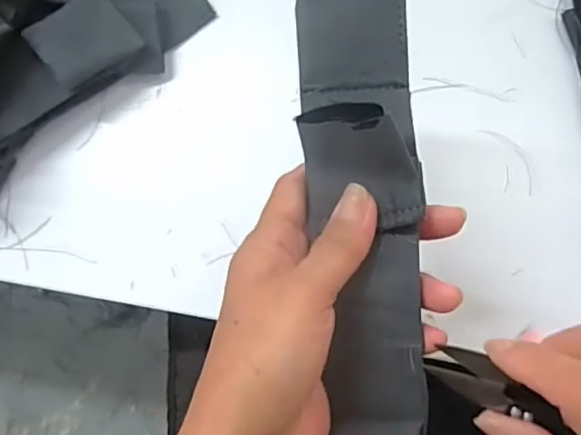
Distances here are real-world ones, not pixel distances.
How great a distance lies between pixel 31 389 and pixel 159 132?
99.5 cm

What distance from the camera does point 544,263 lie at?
0.341 meters

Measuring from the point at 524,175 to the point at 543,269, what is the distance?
0.194 ft

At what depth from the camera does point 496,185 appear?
13.87 inches

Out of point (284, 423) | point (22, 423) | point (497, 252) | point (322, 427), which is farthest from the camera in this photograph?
point (22, 423)

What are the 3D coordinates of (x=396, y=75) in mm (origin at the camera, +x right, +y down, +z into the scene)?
(45, -59, 242)

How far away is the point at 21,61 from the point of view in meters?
0.362

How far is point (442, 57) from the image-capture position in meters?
0.368

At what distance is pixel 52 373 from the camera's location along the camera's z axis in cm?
118.8

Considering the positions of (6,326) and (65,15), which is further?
(6,326)

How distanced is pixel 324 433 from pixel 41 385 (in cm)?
110.6

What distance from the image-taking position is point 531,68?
1.179ft

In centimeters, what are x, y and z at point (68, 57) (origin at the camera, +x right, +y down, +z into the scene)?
(-12.3, -9.1, 35.5)

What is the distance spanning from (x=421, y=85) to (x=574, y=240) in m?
0.136

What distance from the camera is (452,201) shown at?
356 mm

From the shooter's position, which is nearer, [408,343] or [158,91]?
[408,343]

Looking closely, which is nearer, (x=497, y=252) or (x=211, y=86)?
(x=497, y=252)

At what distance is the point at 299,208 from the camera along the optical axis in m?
0.245

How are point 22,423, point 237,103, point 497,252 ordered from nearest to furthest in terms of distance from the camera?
point 497,252
point 237,103
point 22,423

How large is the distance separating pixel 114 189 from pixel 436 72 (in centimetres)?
21.4

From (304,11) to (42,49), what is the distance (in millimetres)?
187

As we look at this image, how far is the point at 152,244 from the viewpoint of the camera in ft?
1.217

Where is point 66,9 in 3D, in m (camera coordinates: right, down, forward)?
(-0.127, -0.121, 0.364)
